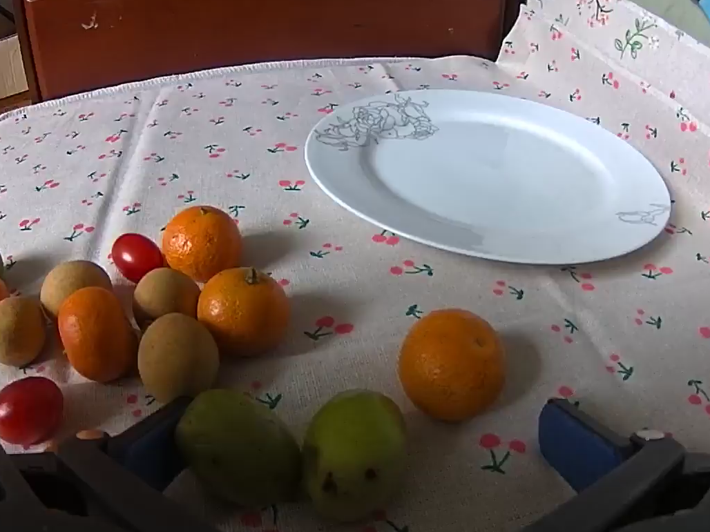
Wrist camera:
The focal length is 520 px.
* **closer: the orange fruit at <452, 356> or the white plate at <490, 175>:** the orange fruit
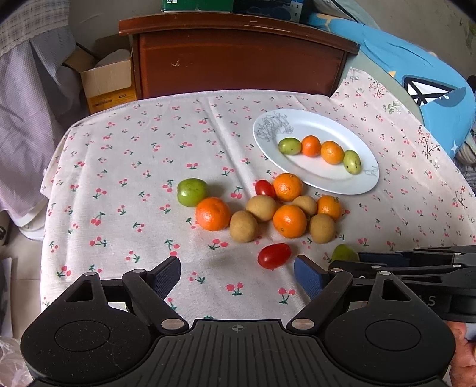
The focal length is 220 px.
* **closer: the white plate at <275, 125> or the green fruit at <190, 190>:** the green fruit
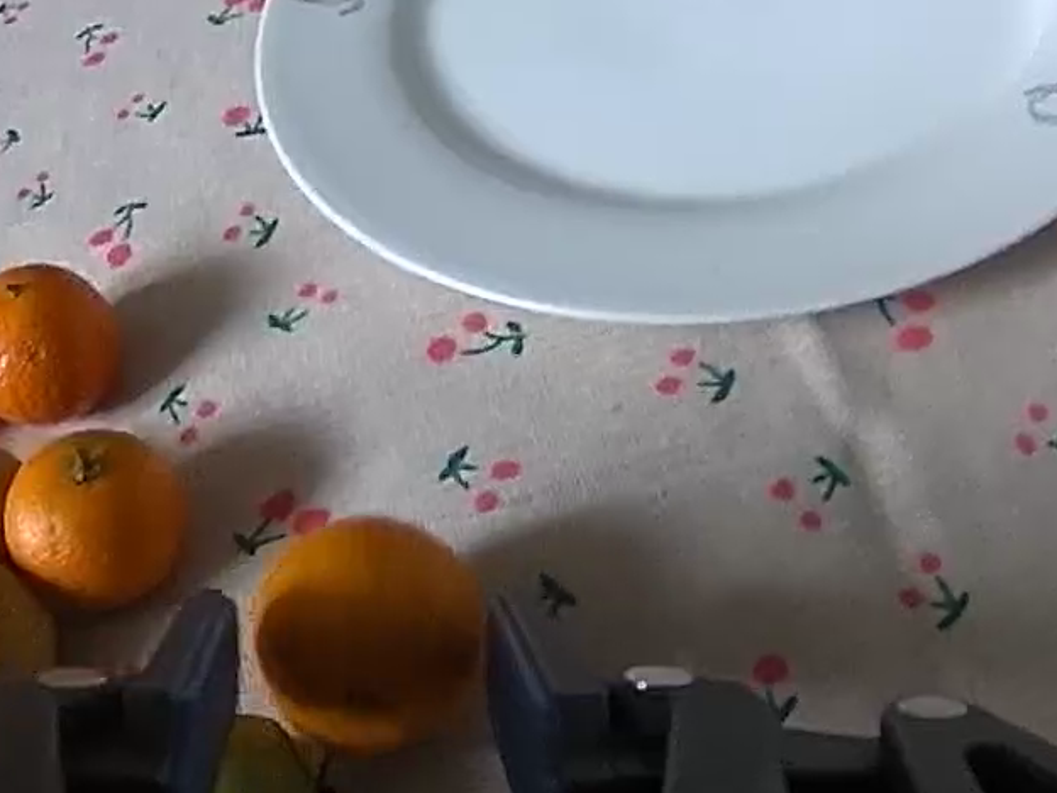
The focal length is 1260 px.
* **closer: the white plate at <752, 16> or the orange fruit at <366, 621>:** the orange fruit
